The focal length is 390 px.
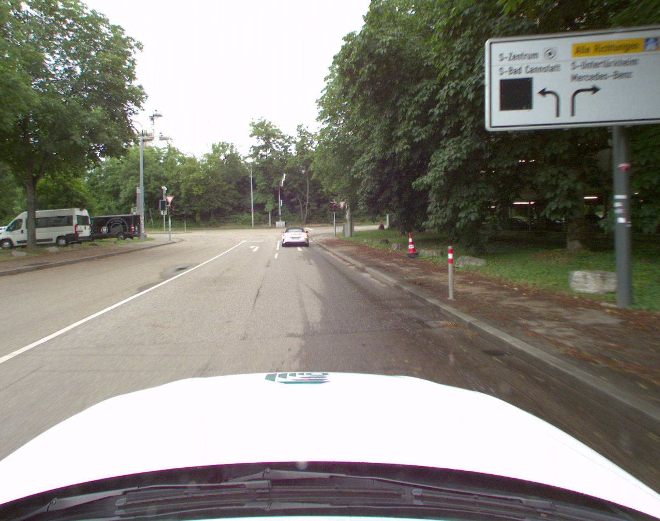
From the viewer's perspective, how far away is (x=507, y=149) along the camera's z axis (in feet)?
35.1

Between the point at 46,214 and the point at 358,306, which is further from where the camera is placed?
the point at 46,214

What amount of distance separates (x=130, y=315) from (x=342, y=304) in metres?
3.83

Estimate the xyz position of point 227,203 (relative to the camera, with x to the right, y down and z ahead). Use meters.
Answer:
(-16.65, -9.14, 60.89)

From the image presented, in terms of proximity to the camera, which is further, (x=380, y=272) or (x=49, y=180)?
(x=49, y=180)

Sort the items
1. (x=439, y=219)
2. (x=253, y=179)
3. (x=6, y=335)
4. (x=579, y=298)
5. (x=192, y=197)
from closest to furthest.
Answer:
(x=6, y=335) < (x=579, y=298) < (x=439, y=219) < (x=192, y=197) < (x=253, y=179)

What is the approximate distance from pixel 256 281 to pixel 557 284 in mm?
6939

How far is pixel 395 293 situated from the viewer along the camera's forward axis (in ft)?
28.9

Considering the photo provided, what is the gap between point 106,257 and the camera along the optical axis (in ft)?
64.2

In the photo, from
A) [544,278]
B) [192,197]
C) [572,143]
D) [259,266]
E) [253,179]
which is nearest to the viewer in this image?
[544,278]

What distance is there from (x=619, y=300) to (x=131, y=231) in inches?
1348

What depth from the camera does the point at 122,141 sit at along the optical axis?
1799 cm

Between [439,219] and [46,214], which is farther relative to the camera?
[46,214]

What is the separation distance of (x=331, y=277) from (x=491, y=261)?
15.4 ft

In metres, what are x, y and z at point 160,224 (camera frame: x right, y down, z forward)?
(-27.09, -5.63, 59.25)

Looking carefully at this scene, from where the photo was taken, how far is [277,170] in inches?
2564

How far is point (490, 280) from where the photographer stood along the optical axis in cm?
959

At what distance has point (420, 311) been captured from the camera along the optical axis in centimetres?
709

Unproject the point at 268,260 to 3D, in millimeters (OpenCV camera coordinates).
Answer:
(-2799, -15, 17203)

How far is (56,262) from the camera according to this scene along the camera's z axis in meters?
15.3

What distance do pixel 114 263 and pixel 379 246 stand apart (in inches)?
509

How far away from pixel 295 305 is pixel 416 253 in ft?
28.3

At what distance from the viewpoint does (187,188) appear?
184ft
